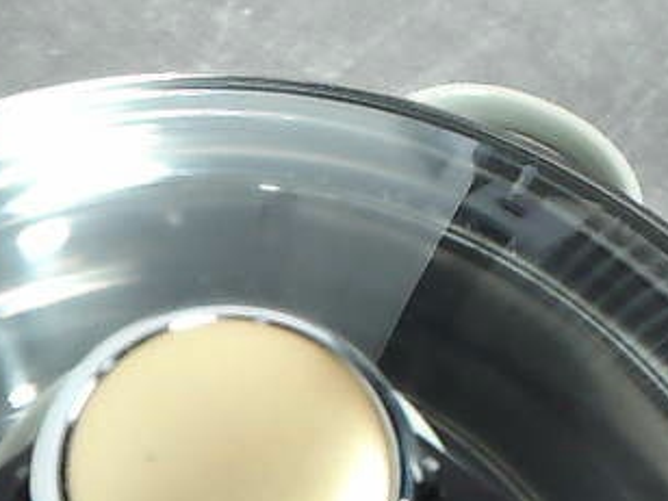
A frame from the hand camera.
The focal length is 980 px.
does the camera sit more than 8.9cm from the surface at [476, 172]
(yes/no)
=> yes
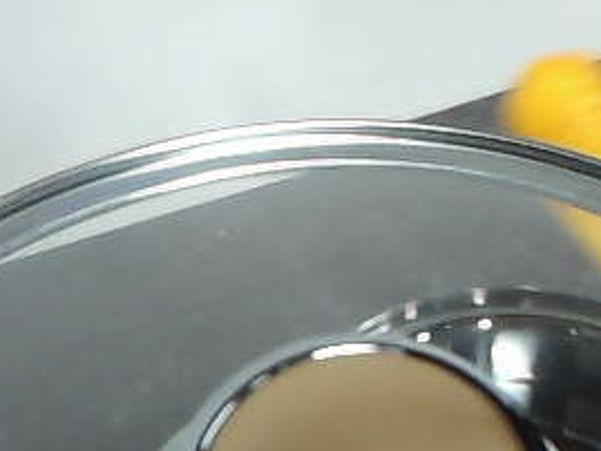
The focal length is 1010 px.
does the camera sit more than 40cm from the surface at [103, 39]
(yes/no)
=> yes
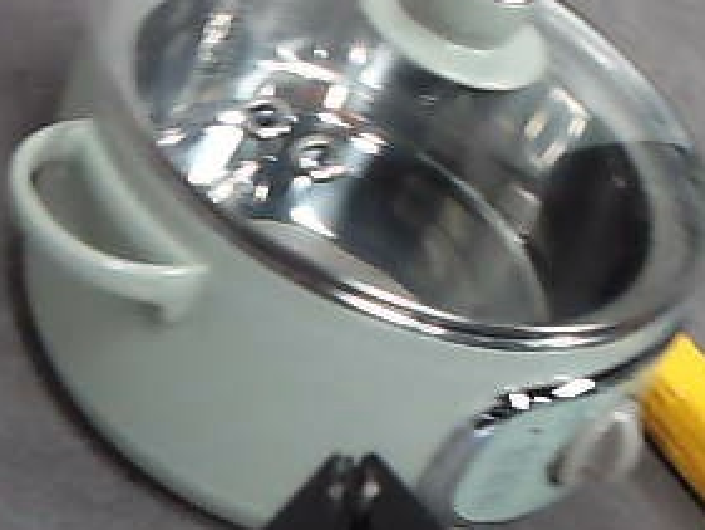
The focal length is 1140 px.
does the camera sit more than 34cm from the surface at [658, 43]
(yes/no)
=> yes
